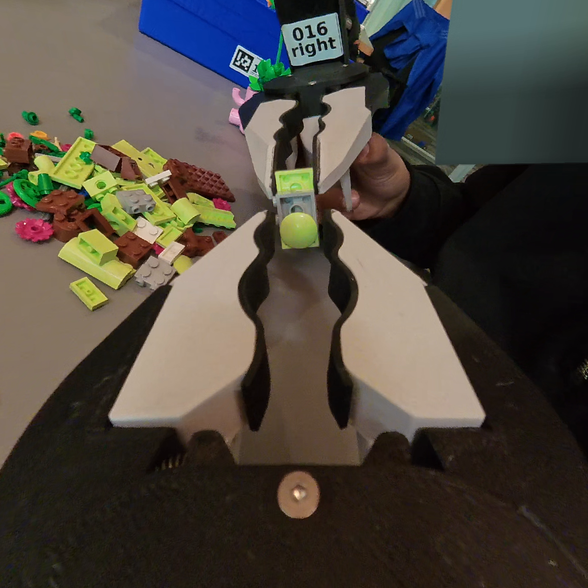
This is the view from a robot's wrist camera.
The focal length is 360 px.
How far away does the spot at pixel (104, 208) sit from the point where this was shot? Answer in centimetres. 20 cm.
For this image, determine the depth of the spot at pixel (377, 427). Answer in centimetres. 7 cm.
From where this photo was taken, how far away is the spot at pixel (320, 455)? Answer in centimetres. 19 cm.
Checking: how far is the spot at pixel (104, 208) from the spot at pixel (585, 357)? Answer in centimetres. 27 cm.
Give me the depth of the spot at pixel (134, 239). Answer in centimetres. 20 cm.
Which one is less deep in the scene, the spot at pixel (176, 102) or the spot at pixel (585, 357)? The spot at pixel (585, 357).
